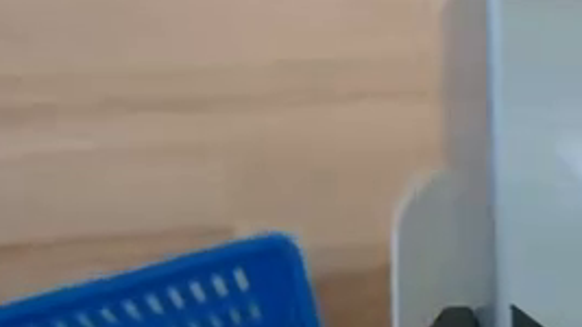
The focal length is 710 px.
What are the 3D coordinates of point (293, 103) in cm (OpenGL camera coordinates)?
(0.2, 2.6, -31.4)

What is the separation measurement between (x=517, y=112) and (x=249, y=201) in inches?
7.16

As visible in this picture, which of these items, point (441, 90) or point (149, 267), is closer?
point (149, 267)

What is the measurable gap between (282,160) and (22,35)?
5.08 inches

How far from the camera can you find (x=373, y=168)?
11.74 inches

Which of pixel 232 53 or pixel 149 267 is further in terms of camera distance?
pixel 232 53

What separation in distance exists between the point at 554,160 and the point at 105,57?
0.809 feet

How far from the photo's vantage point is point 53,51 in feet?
1.097

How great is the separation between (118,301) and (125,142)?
0.094 meters

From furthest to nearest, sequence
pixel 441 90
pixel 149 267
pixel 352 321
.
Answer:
pixel 441 90
pixel 352 321
pixel 149 267

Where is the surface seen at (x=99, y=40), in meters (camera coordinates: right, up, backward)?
(-0.082, 0.053, -0.335)

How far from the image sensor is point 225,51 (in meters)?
0.328

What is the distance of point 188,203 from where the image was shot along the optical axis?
299 millimetres

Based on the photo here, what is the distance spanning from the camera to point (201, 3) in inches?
13.39

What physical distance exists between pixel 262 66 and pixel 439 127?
0.271 feet

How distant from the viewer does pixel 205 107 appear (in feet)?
1.038

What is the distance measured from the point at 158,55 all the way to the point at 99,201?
0.071m

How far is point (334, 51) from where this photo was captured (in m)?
0.324

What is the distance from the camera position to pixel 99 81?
12.85 inches

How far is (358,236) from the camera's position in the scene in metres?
0.287

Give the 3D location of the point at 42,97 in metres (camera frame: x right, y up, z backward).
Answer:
(-0.103, 0.027, -0.325)

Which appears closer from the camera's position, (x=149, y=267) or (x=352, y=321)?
(x=149, y=267)

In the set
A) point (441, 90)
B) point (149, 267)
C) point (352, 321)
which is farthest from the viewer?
point (441, 90)
